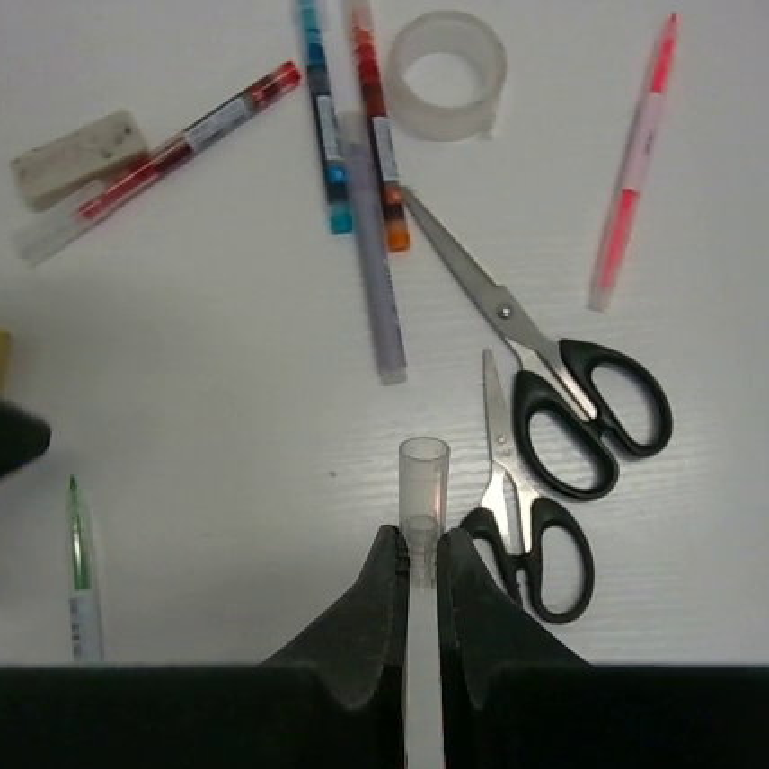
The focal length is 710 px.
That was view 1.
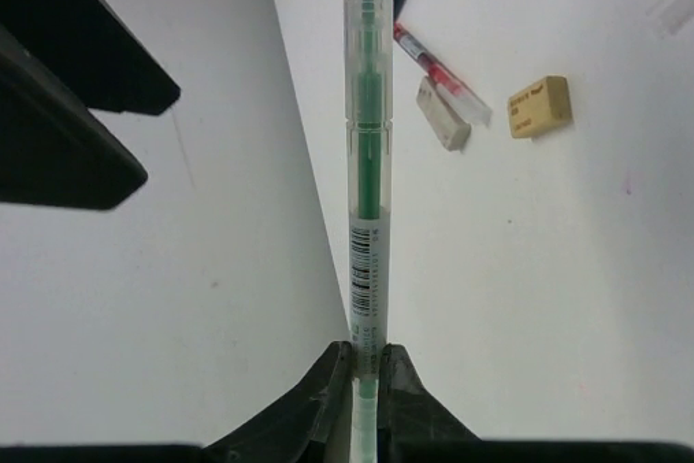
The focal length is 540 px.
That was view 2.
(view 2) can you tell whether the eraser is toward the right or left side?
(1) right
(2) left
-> (1)
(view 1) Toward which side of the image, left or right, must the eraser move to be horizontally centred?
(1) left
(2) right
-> (2)
